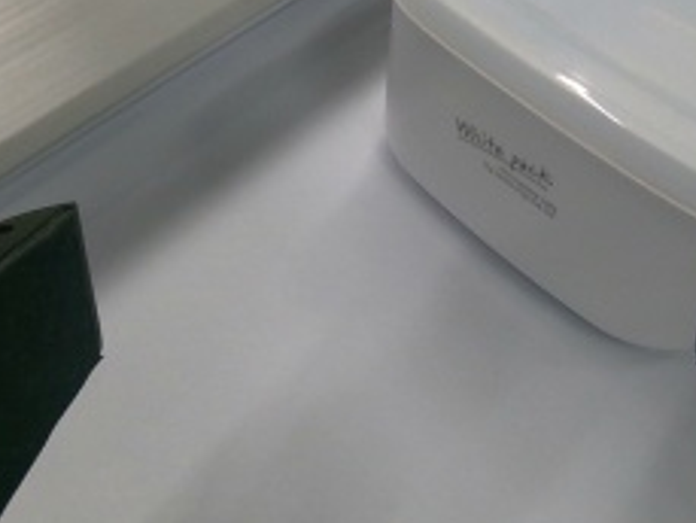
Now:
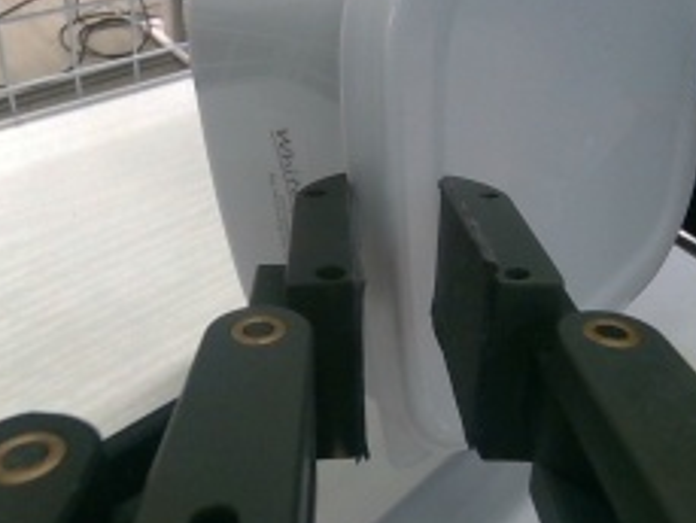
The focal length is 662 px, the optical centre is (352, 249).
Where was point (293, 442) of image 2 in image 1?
on the gripper
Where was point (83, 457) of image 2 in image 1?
on the gripper
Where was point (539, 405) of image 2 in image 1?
on the gripper
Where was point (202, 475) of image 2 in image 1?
on the gripper
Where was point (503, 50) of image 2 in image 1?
out of view
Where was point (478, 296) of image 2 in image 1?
on the gripper
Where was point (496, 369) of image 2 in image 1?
on the gripper
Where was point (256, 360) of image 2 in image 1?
on the gripper
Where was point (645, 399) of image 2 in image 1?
on the gripper
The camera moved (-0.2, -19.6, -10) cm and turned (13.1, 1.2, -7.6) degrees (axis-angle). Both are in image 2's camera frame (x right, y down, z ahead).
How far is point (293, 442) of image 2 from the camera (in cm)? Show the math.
Same point in image 1: it moves with the camera, so can't triangulate
Estimated depth ≈ 5.9 cm
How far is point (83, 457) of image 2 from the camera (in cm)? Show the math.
Same point in image 1: it moves with the camera, so can't triangulate
Estimated depth ≈ 5.9 cm
